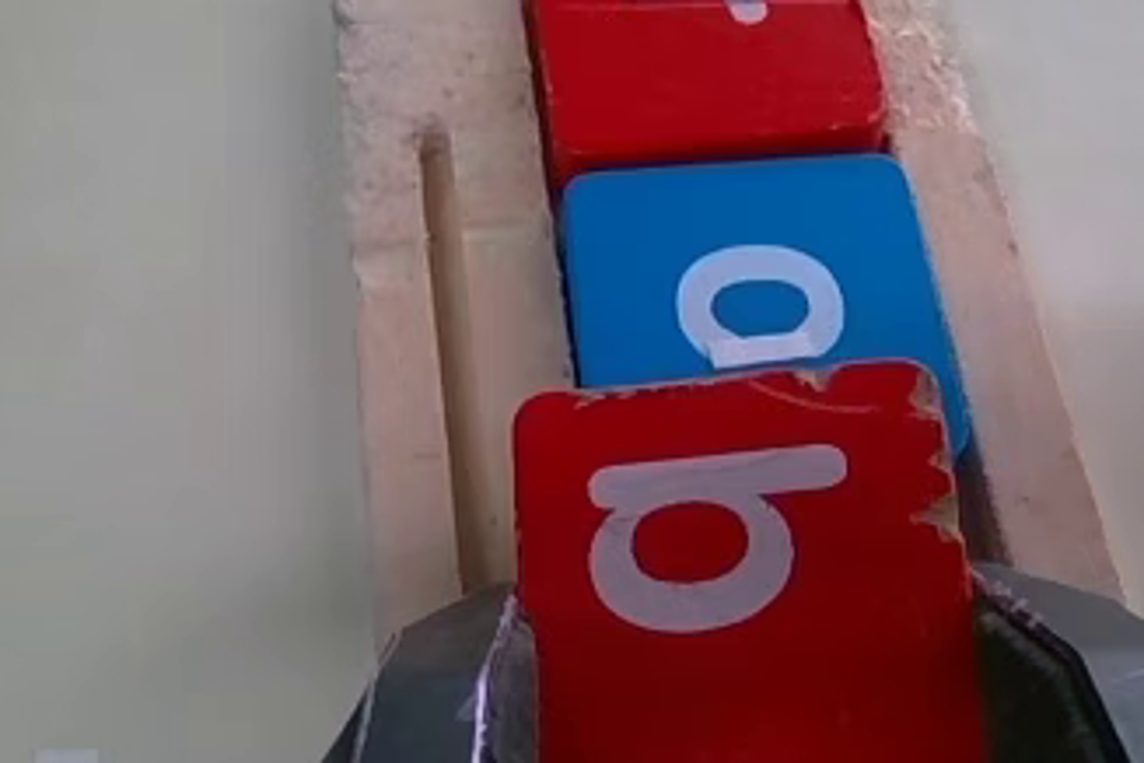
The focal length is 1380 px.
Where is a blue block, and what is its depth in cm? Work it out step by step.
Position in the image: (781, 260)
Endpoints: (572, 302), (939, 302)
Size in the image = 939 - 572 = 367 px
True size ≈ 3.2 cm
Depth = focal length × true size / size in the image = 1380 × 3.2 / 367 = 12.0 cm
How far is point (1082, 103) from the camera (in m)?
0.14
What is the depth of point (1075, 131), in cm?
13.5
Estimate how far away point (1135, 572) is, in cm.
11.7
